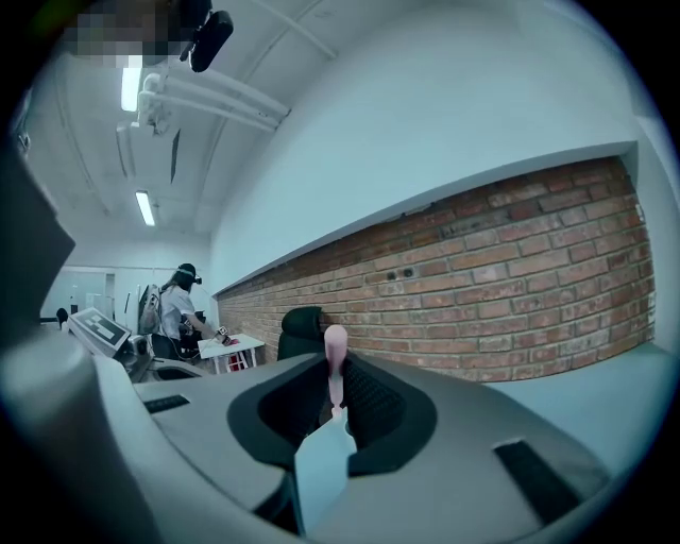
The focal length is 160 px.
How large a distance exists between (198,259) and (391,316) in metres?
4.41

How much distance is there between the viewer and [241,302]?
1.87 m

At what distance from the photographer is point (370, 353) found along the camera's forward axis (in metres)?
0.68

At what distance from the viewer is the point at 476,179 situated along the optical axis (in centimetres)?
34.2

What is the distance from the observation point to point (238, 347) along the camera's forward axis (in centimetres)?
122.4

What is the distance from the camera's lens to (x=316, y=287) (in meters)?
0.93

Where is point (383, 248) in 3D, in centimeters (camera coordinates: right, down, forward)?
(18.2, -9.2, 65.7)

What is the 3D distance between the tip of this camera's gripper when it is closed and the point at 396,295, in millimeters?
561

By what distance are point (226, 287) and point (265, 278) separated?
3.742 feet

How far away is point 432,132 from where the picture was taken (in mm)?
386

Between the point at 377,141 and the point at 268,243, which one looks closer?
the point at 377,141

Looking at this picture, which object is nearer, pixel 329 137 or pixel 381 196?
pixel 381 196

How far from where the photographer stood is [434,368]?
494 mm

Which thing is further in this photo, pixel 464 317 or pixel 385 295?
pixel 385 295

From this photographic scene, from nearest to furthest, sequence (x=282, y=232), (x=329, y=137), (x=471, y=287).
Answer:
(x=471, y=287)
(x=329, y=137)
(x=282, y=232)

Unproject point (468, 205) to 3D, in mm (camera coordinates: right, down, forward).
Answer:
(440, -221, 441)

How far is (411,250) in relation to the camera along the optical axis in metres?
0.58

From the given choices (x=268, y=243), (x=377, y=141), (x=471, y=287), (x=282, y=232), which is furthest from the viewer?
(x=268, y=243)

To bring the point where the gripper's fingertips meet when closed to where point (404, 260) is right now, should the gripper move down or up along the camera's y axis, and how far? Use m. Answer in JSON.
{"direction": "up", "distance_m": 0.088}

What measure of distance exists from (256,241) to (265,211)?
0.832ft

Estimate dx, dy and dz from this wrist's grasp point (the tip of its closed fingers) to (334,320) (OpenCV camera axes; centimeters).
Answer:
(-2.3, 21.6, 71.9)

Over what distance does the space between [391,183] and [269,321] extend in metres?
1.38

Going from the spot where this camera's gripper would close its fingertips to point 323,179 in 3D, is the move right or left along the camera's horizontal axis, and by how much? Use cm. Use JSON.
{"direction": "left", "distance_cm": 7.1}

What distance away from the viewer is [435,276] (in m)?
0.52

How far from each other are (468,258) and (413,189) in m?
0.29

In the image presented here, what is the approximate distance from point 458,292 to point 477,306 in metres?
0.08

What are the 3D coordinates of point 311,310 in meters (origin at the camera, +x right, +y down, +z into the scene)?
(-0.146, 0.214, 0.812)
